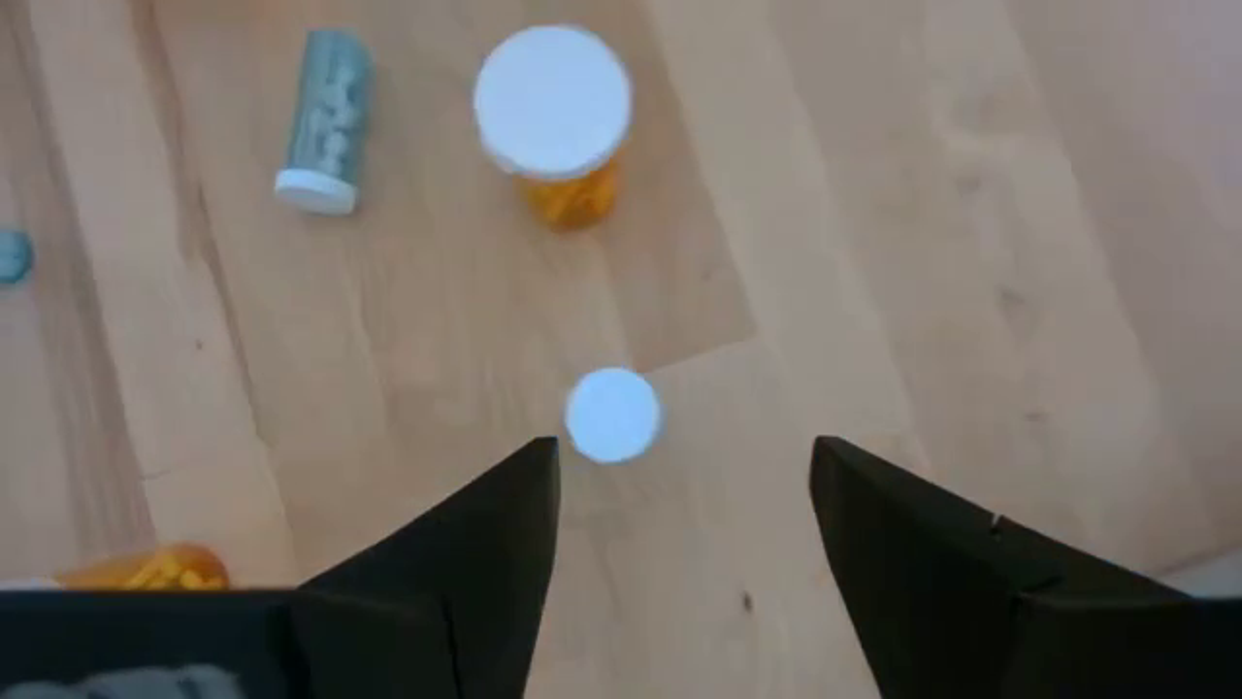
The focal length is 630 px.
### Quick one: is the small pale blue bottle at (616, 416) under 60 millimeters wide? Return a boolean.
True

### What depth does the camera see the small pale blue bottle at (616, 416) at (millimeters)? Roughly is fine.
~175 millimeters

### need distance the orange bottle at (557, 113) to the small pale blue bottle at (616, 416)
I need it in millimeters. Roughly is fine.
~87 millimeters

